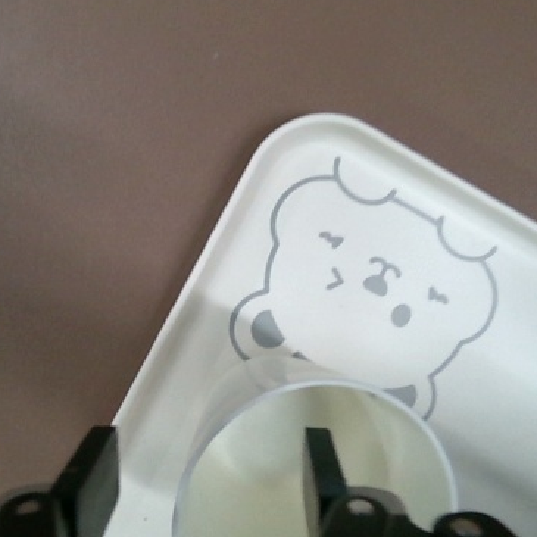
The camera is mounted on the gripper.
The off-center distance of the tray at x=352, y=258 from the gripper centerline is 2.1 inches to the right.
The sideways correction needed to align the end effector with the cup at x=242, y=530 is 0.4 inches to the right.
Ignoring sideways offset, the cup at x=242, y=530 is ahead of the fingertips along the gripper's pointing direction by 1.3 inches.
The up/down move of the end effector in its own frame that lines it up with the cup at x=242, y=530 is 1.4 inches down.
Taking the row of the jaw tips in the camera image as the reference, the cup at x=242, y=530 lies below it.
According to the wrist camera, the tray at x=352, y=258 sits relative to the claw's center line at 2.3 inches up.
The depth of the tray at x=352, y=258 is 9.1 inches.
